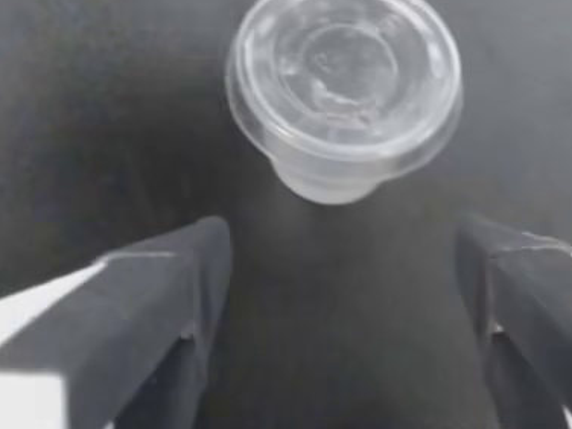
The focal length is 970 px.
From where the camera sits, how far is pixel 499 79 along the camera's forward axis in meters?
0.218

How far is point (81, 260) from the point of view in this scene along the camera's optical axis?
195mm

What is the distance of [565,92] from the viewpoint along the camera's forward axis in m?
0.218

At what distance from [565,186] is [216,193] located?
0.075m

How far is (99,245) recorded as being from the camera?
196 mm

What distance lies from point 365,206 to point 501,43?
0.054 m

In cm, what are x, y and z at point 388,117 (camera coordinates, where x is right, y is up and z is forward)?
(1.9, 1.8, 17.7)

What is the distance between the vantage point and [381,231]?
0.200 metres

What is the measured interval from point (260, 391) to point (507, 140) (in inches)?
3.06

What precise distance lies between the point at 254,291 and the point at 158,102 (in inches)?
1.89

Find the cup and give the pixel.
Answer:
(343, 84)

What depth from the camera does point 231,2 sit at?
22.4 cm

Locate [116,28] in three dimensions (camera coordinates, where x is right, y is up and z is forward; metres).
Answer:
(-0.038, 0.042, 0.219)

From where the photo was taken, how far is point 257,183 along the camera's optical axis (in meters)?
0.204

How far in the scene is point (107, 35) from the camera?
218 mm
